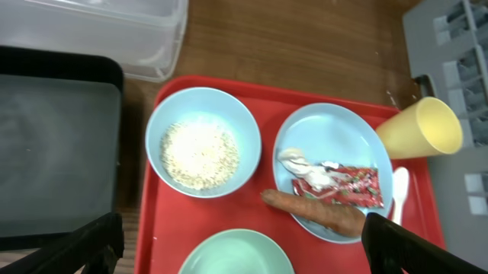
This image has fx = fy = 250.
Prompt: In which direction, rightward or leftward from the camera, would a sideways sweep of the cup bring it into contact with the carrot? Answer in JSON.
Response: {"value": "leftward"}

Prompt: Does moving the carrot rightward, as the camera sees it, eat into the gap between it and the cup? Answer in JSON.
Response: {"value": "yes"}

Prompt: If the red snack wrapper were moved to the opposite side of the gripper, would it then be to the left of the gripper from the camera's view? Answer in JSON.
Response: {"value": "yes"}

